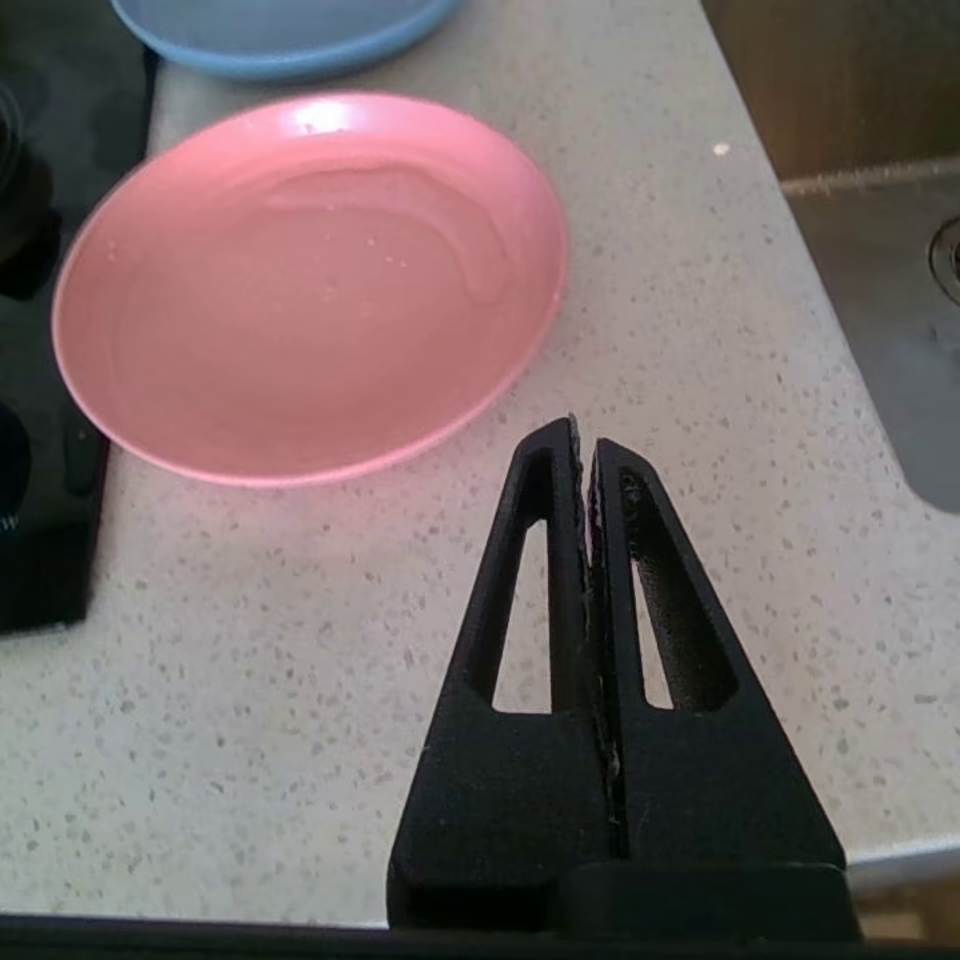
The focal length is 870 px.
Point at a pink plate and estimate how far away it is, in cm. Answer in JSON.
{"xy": [308, 291], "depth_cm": 37.0}
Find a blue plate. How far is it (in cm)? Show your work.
Position in the image: (260, 42)
Edge pixels: (142, 41), (419, 41)
Apparent size = 419 - 142 = 277 px
Physical size: about 13.8 cm
Distance = focal length * physical size / apparent size = 870 * 13.8 / 277 = 43.3 cm
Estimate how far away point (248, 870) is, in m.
0.257
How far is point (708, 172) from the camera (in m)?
0.376
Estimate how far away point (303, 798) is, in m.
0.265
